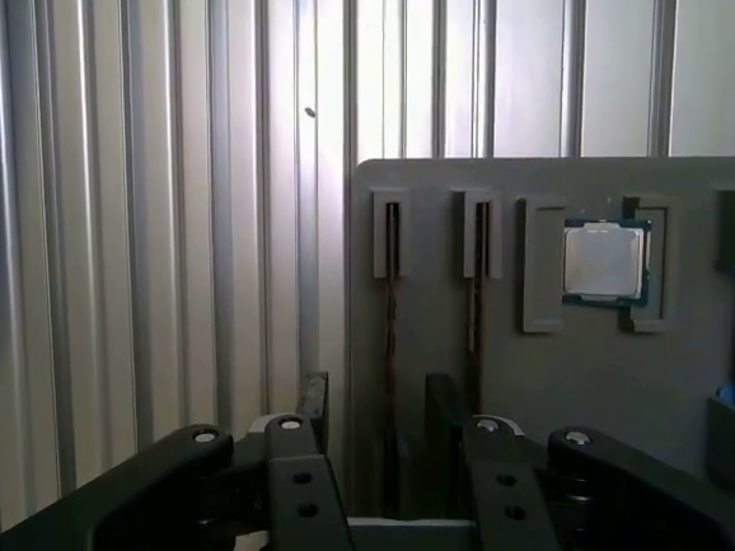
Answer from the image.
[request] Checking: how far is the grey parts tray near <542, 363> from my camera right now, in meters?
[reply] 0.224 meters
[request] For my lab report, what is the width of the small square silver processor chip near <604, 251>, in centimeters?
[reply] 3.2 centimeters
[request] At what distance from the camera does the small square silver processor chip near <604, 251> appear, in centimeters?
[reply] 21.1 centimeters
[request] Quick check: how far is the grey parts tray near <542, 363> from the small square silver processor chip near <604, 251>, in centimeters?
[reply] 5.6 centimeters
